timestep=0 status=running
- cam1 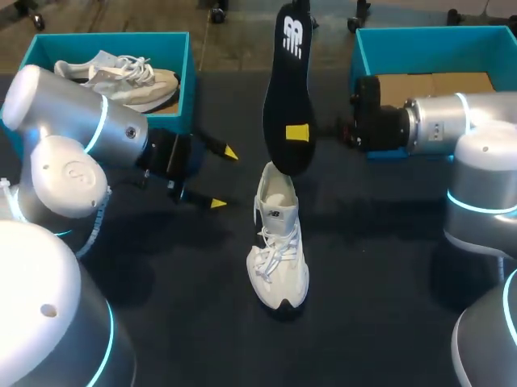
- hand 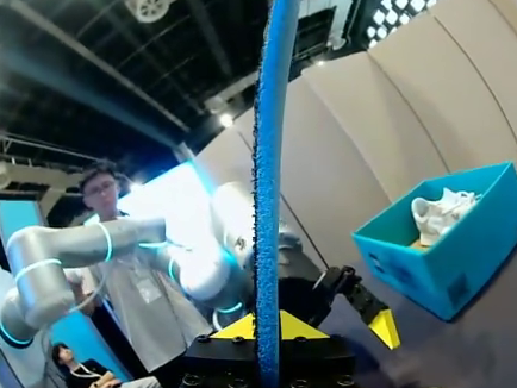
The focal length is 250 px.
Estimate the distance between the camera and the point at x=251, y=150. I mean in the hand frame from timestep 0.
1.99m
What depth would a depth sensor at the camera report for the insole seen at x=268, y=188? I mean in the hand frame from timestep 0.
0.07m
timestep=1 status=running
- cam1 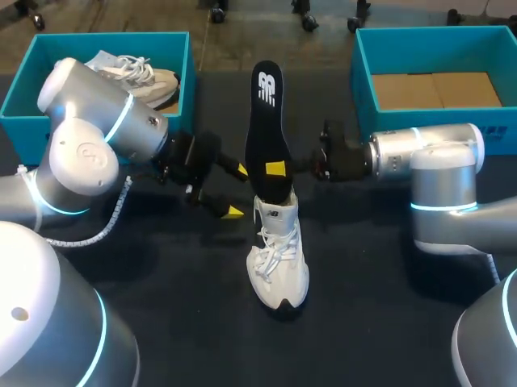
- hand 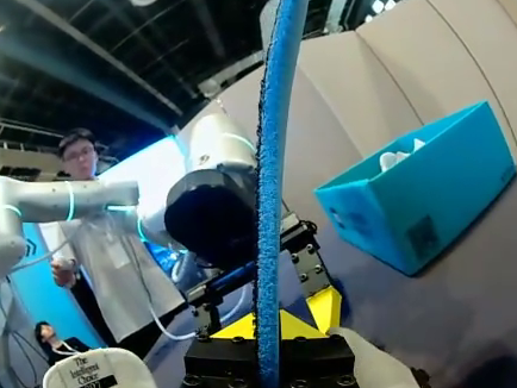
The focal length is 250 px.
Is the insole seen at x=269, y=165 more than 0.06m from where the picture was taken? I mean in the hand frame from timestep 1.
yes
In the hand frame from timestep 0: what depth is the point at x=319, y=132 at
1.80m
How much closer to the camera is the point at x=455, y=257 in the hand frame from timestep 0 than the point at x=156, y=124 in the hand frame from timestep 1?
5.10m
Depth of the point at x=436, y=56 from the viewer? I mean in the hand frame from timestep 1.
1.50m
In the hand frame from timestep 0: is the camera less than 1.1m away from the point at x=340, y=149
no
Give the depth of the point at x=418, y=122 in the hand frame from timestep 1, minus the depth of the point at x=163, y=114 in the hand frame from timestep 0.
-3.42m
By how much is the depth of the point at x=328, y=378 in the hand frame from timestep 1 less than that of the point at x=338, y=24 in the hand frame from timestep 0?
4.64m
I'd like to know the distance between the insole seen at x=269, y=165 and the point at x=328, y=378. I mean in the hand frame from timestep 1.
0.07m
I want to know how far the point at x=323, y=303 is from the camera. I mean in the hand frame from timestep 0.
0.26m
